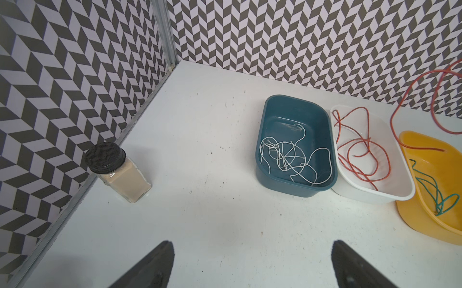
1. How far must the jaws travel forward to reach the level of the jar at (119, 171)? Measure in centimeters. Digits only.
16
2. does the tool need to go right to center on the jar at (119, 171)
Nope
